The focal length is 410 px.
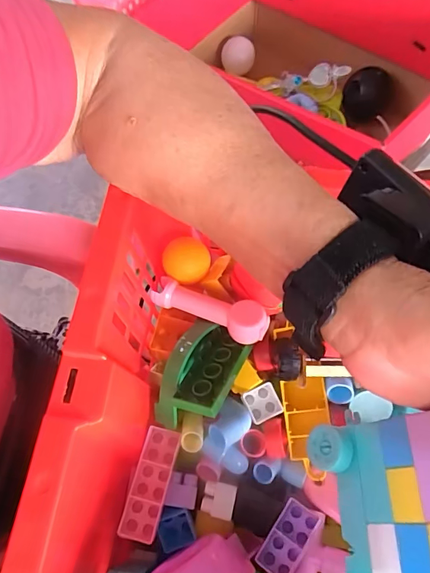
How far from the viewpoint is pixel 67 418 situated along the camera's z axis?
8.10 inches

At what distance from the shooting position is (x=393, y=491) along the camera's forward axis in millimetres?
193

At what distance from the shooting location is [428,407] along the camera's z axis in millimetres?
194

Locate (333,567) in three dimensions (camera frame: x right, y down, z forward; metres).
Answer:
(0.080, 0.192, 0.272)

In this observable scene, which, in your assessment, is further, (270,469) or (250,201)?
(270,469)

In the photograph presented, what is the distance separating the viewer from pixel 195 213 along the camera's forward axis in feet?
0.74

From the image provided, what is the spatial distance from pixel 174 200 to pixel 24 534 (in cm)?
18.0

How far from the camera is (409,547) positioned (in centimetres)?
17.9

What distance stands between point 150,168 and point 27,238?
223 mm

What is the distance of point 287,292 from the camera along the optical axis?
195 mm

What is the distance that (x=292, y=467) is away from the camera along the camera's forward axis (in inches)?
11.94

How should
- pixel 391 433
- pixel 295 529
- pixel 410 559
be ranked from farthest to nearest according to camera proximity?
pixel 295 529 > pixel 391 433 > pixel 410 559

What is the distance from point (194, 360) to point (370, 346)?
150 mm

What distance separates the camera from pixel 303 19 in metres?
0.68

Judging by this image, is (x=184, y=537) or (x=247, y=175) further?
(x=184, y=537)

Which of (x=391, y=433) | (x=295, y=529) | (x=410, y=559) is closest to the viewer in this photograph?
(x=410, y=559)

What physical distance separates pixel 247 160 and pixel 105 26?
10.9 centimetres

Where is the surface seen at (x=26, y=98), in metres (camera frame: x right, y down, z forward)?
(-0.093, -0.092, 0.208)

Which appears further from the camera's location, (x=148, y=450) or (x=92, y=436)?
(x=148, y=450)

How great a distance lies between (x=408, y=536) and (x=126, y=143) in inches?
9.24

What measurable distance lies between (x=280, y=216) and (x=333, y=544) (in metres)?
0.24

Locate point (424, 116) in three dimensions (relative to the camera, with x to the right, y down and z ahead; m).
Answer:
(0.242, -0.195, 0.494)

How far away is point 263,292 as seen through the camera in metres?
0.30
